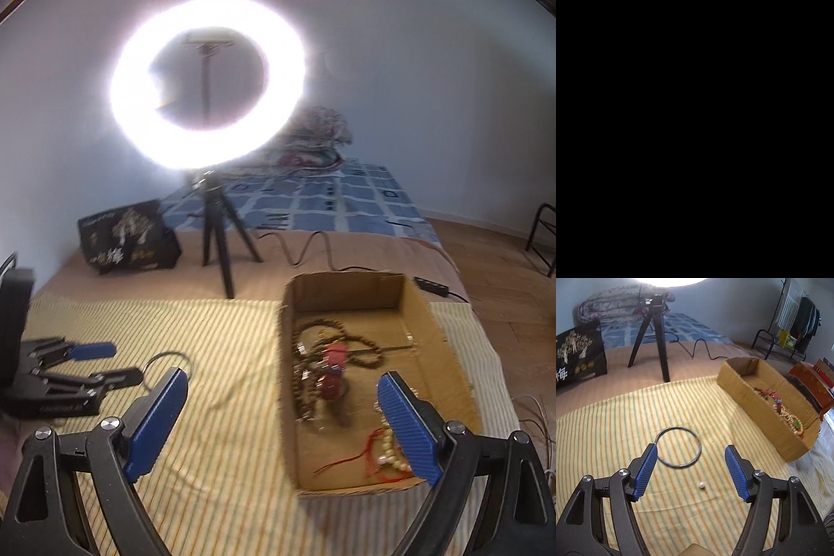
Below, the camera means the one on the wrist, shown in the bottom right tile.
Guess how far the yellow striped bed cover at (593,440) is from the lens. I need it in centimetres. 16.2 centimetres
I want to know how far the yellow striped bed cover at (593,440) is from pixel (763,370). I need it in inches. 17.5 inches
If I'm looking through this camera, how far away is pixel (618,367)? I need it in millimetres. 297 millimetres
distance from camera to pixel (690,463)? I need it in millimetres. 178 millimetres
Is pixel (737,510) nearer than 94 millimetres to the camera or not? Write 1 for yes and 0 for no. 0
